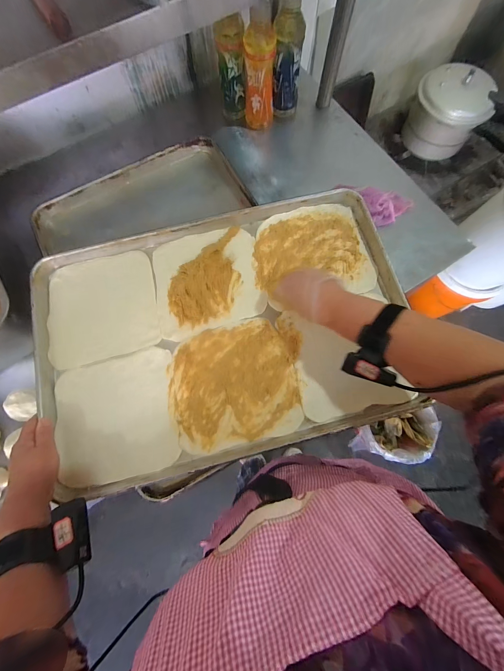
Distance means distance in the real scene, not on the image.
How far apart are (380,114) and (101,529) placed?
2.218 metres

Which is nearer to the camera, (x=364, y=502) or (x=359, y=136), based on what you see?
(x=364, y=502)

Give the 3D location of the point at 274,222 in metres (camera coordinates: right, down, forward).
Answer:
(0.043, -0.211, 0.525)

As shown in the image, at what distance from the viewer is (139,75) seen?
0.718 m

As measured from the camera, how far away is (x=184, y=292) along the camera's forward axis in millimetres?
481

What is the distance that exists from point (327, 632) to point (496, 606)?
97 millimetres

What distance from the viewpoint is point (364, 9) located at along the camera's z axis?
90.0 cm

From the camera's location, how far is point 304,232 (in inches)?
20.48

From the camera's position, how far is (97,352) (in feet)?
1.538

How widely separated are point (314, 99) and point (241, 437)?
0.854m

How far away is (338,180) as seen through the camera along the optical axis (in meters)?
0.695

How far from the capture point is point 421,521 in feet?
0.723

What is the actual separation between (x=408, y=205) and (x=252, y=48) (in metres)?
0.467

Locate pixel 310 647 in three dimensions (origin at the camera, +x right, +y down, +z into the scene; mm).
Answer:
(35, 190, 172)

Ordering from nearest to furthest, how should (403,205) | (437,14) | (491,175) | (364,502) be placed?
(364,502) → (403,205) → (437,14) → (491,175)

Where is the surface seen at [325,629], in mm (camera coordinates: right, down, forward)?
(47, 187, 179)

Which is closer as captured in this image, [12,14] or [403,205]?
[12,14]

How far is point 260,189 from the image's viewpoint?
692mm

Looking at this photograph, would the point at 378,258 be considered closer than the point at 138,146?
Yes

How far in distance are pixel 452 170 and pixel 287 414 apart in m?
1.410

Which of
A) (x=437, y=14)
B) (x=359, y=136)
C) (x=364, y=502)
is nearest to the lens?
(x=364, y=502)

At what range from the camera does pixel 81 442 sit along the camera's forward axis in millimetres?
435

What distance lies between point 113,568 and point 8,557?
1.109 m
